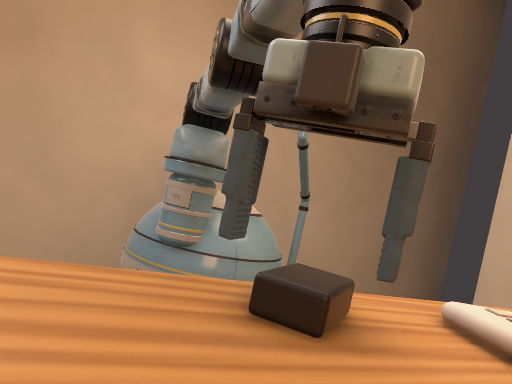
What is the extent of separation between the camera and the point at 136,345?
0.16m

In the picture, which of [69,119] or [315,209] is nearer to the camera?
[69,119]

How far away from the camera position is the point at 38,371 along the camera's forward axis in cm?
12.8

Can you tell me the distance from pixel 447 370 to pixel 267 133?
6.106 feet

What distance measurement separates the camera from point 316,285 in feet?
0.74

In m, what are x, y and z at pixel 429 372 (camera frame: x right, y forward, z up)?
(0.086, 0.200, -0.089)

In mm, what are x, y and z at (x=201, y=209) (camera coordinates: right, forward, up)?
(-152, 1130, -49)

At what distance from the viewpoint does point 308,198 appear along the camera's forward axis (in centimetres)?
151.1

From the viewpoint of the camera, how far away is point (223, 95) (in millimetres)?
813

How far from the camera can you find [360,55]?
0.713 ft

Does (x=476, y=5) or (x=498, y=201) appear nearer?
(x=498, y=201)

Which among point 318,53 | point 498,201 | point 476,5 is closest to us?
point 318,53

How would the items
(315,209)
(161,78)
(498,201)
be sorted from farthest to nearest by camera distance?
1. (315,209)
2. (161,78)
3. (498,201)

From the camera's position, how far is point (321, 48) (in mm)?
223

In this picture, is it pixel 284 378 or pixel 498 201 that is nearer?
pixel 284 378

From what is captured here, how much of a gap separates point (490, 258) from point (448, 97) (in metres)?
1.28

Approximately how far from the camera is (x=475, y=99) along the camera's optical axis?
8.592ft

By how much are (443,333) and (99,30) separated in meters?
1.76

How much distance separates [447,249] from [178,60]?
2.06m

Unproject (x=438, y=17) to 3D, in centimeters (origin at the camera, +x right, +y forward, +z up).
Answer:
(109.1, 241.5, 104.3)

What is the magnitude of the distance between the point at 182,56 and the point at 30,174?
810 mm

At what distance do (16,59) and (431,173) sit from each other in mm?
2274

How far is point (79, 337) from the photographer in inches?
6.16
